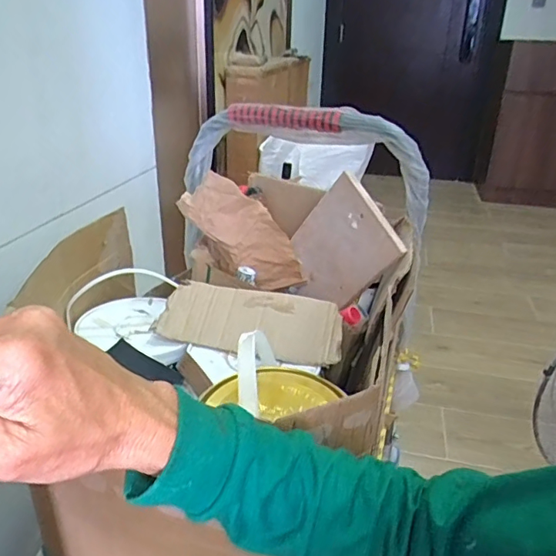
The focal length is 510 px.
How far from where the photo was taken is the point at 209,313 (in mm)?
681

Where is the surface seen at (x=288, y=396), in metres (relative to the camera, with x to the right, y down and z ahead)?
(0.011, 0.121, 0.516)

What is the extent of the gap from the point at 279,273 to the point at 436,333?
47.06 inches

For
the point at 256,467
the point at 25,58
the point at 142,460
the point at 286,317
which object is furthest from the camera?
the point at 25,58

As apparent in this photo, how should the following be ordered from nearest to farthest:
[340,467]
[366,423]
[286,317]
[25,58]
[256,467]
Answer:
[256,467] → [340,467] → [366,423] → [286,317] → [25,58]

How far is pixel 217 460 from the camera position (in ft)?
0.94

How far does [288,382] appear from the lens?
0.53 meters

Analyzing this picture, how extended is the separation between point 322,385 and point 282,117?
489 mm

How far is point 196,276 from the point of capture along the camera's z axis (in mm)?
750

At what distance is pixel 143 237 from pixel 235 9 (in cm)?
65.8

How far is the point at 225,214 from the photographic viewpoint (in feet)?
2.37

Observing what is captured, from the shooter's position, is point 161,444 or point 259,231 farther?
point 259,231

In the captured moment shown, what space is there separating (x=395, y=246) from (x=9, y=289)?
0.57 meters

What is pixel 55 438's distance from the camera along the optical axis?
0.746 ft

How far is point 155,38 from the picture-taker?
4.148ft

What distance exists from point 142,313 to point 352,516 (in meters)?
0.50

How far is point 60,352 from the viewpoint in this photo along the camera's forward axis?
0.24 meters

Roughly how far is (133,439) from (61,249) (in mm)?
458

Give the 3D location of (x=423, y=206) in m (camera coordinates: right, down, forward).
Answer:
(0.231, -0.114, 0.812)

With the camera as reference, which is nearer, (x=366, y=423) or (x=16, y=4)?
(x=366, y=423)

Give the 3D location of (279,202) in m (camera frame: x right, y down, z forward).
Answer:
(0.002, -0.130, 0.884)

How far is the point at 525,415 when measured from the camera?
57.01 inches

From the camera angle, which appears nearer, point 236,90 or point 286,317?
point 286,317
